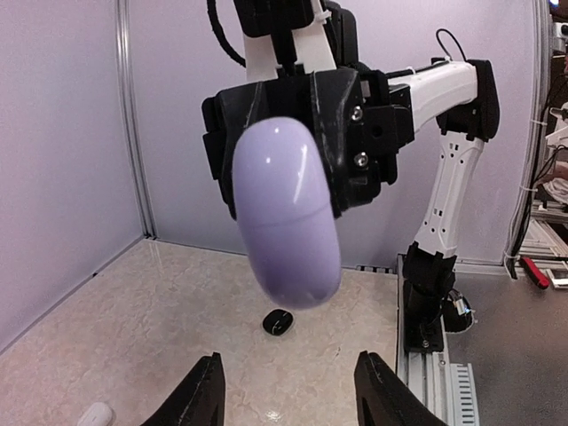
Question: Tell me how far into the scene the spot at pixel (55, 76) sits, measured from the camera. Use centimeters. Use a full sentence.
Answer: The depth of the spot at pixel (55, 76) is 53.3 centimeters.

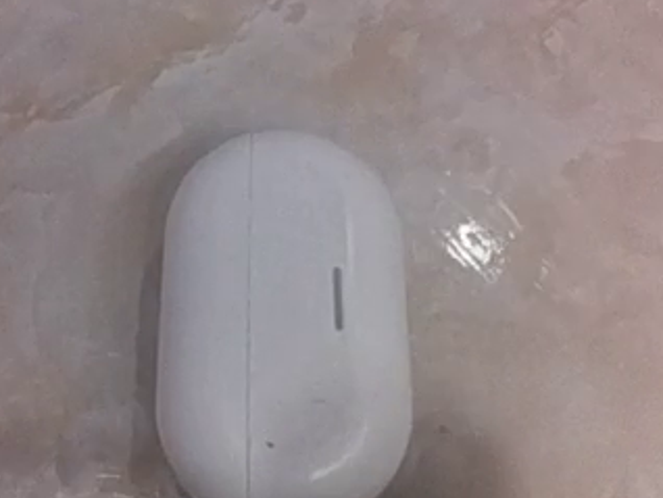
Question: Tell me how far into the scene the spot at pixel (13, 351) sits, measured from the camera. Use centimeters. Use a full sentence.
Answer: The depth of the spot at pixel (13, 351) is 12.4 centimeters.

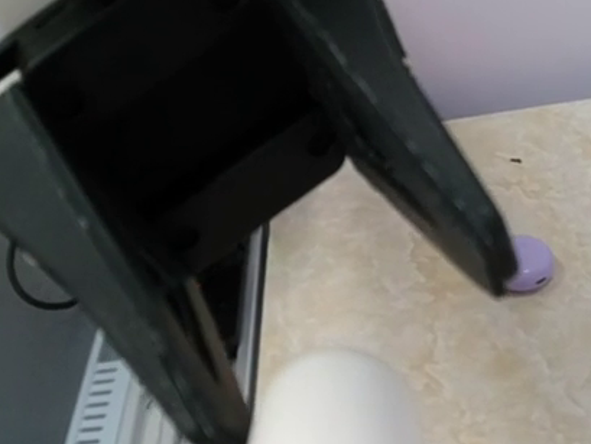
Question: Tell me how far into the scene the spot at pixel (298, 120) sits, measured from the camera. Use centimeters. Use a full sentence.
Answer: The depth of the spot at pixel (298, 120) is 16.8 centimeters.

